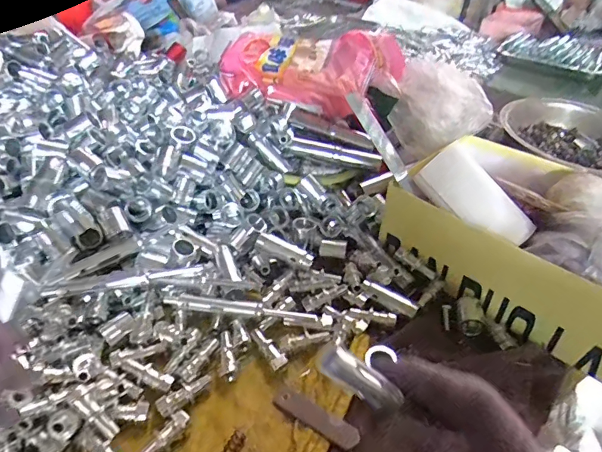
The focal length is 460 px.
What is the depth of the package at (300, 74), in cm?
68.3
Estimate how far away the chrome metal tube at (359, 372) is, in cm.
26.6
